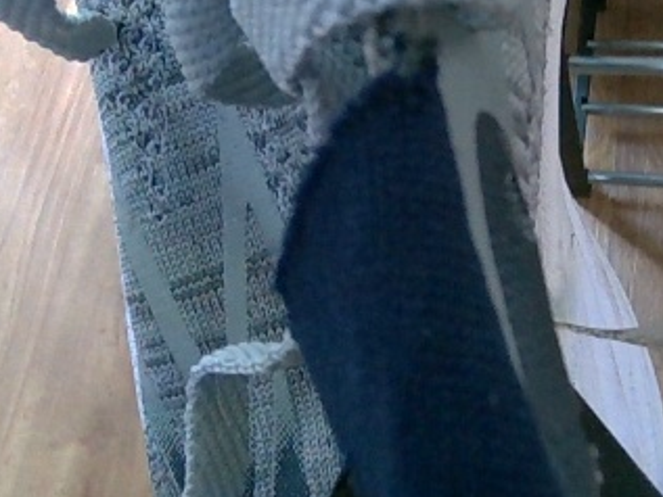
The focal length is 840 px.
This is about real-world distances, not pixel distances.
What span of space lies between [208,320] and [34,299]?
748 millimetres

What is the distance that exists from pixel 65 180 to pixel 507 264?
0.848 meters

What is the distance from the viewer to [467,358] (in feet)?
0.190

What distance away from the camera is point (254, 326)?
0.104 meters

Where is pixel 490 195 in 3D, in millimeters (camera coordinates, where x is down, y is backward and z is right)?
(-4, -62, 12)

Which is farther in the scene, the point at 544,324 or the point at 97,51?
the point at 97,51

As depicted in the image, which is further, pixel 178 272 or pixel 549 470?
pixel 178 272

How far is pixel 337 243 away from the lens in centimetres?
6.1

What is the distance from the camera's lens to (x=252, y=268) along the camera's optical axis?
10.3 centimetres

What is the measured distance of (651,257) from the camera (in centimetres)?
57.8

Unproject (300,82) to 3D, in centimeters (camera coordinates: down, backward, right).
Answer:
(-1.3, -6.5, -0.2)

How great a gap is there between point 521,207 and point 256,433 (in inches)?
2.04

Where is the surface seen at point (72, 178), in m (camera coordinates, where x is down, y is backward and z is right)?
(-0.072, -0.857, -0.261)

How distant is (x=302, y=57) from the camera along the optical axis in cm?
6.4

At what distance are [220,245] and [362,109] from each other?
0.160 feet

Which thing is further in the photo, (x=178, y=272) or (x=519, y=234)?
(x=178, y=272)

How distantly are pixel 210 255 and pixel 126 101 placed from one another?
0.075ft

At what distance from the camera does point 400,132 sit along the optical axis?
0.059m

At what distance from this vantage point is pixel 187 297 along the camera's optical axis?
0.351 feet

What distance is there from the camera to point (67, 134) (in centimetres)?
88.4

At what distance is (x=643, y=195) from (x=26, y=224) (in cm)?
59.0
